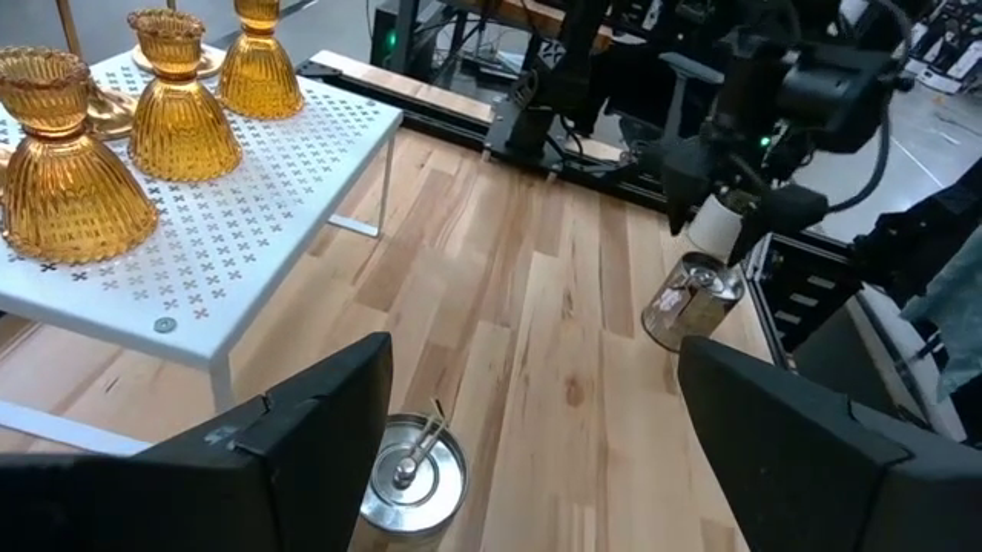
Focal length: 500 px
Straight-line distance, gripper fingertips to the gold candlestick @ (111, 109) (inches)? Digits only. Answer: 15.0
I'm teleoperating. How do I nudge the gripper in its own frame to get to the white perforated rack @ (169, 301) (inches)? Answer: left by 7.1, down by 1.7, forward by 5.6
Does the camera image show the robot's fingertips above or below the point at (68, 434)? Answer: above
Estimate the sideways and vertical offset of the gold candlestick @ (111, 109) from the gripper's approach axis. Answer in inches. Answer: left by 10.8, up by 2.0
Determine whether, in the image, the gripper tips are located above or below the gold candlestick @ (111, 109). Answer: below
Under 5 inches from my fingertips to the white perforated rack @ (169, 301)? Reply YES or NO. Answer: NO
